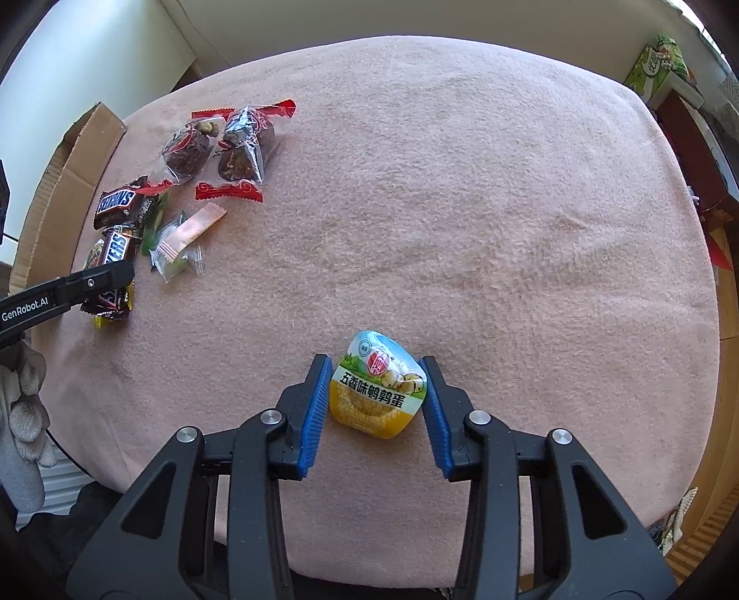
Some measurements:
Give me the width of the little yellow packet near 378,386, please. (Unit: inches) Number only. 1.4
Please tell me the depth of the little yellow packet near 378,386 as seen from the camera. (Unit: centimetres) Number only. 10.1
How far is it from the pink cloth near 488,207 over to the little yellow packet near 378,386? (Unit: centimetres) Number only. 10.4
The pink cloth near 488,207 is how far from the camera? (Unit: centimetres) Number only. 13.5
